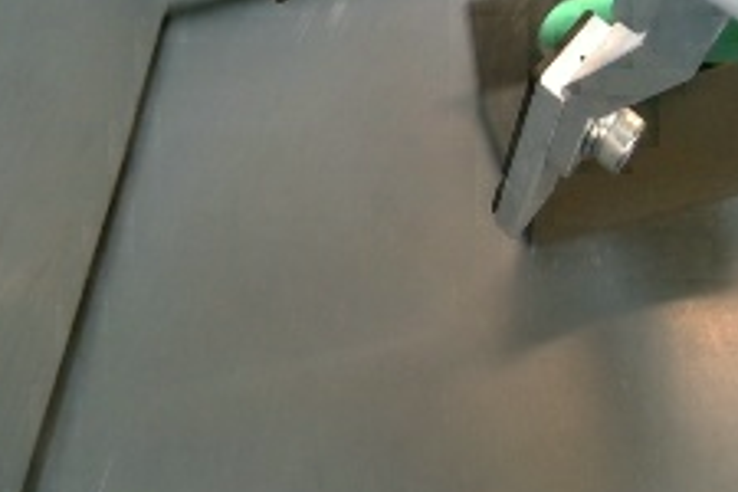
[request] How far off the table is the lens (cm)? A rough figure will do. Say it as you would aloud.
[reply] Eighteen centimetres.
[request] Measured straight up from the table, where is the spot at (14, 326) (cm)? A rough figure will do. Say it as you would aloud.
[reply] Two centimetres.
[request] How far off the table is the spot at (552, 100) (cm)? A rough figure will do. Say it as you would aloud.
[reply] Eleven centimetres.
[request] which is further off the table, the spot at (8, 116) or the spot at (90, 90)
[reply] The spot at (8, 116).
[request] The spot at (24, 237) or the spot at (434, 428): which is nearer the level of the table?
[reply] The spot at (434, 428).
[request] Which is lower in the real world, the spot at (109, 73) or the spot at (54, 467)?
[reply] The spot at (54, 467).
